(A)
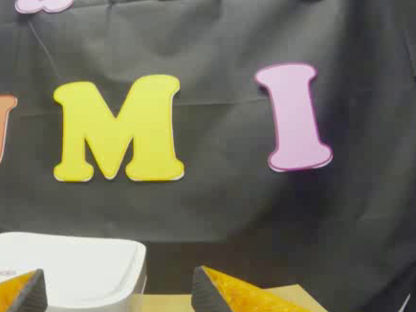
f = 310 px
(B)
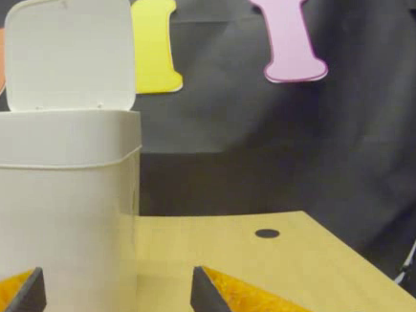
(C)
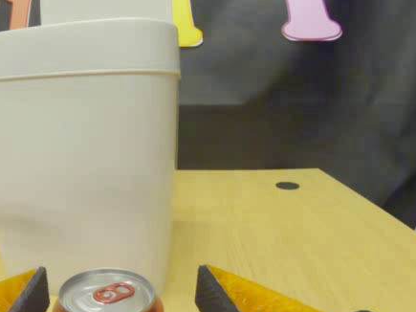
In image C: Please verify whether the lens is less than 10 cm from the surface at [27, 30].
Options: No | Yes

No

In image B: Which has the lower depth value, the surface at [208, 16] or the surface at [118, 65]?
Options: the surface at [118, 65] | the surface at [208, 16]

the surface at [118, 65]

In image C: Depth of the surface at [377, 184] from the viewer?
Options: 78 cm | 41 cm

78 cm

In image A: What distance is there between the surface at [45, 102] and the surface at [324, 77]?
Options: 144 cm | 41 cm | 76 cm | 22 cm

76 cm

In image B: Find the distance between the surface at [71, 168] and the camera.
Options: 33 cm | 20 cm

20 cm

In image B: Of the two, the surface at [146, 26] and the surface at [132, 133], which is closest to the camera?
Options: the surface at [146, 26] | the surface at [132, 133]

the surface at [132, 133]

